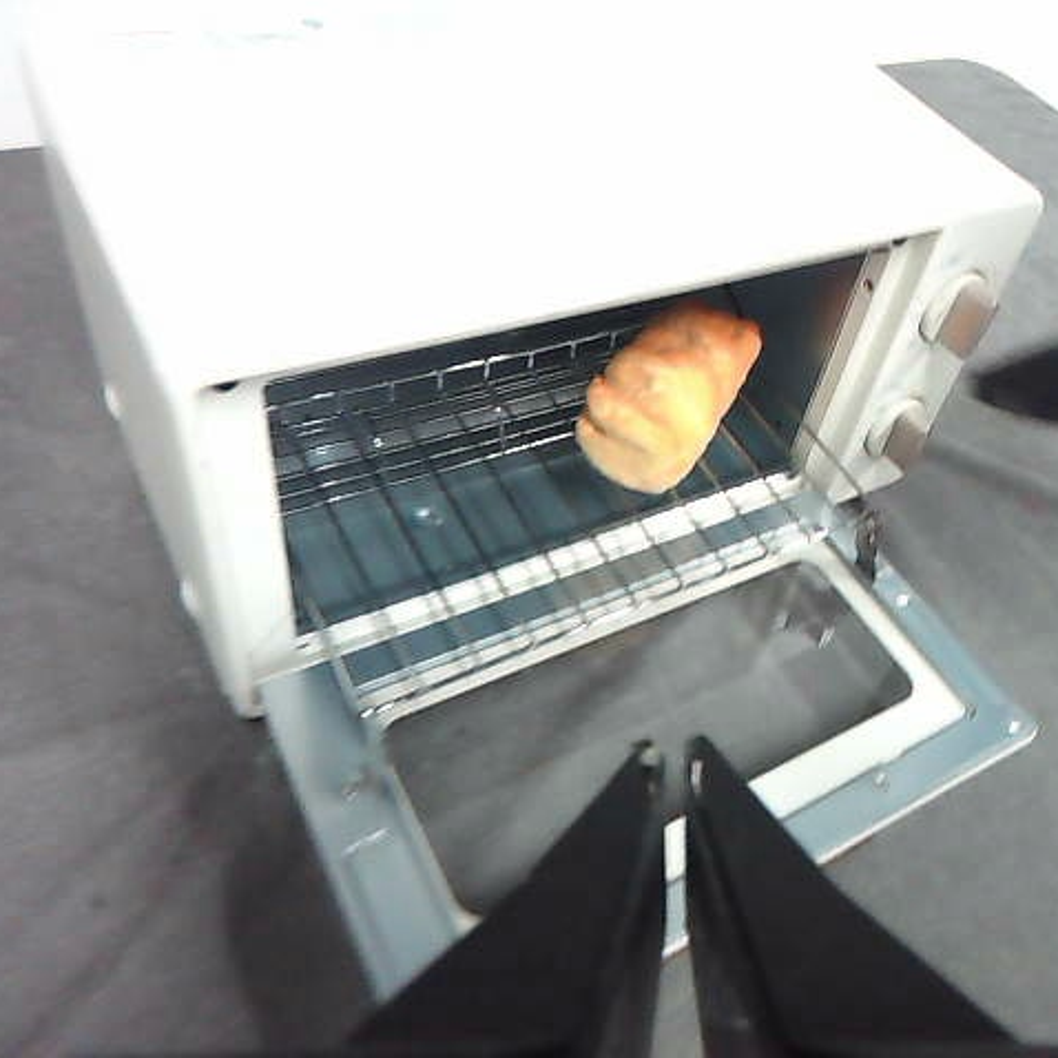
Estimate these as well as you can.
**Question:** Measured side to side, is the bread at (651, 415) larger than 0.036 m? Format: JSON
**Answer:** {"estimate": true}

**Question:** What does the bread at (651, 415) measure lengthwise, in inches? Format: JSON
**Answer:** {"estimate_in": 3.6}

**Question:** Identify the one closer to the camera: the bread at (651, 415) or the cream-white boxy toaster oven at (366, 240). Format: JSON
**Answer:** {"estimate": "cream-white boxy toaster oven"}

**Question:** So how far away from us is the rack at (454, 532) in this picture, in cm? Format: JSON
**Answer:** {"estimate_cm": 48.0}

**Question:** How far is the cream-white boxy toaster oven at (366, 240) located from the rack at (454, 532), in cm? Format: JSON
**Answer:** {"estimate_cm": 18.7}

